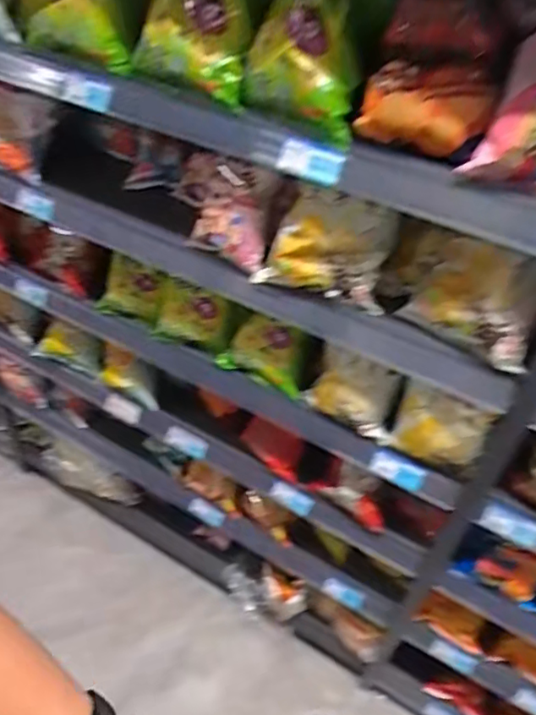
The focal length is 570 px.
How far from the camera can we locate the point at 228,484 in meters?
1.260

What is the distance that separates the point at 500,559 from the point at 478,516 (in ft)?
0.446

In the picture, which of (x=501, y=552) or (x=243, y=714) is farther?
(x=243, y=714)

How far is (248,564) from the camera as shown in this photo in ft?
4.733

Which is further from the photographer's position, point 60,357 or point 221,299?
point 60,357

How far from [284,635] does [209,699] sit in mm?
236

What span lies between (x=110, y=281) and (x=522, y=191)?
2.453 ft

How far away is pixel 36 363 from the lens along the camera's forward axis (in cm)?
140.0

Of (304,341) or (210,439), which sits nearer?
(304,341)

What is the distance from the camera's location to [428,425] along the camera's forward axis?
0.839 meters

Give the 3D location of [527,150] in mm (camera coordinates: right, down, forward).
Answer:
(259, -208, 569)

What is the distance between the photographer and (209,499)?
130.9cm

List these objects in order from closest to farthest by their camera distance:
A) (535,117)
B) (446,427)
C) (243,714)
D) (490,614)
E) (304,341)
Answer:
(535,117) → (446,427) → (304,341) → (490,614) → (243,714)

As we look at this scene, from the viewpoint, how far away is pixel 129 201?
109.0 centimetres

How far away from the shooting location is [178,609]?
156.2cm

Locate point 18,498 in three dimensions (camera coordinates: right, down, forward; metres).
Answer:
(-0.757, 0.426, 1.721)

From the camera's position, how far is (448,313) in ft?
2.427

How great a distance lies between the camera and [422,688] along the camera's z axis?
129.0 centimetres

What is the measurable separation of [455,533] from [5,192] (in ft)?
3.398

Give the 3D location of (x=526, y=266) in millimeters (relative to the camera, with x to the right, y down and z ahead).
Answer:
(304, -107, 669)

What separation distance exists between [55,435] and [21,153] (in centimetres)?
79.8

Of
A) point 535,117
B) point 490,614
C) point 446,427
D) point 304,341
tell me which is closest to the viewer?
point 535,117

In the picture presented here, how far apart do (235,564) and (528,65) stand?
126.5cm
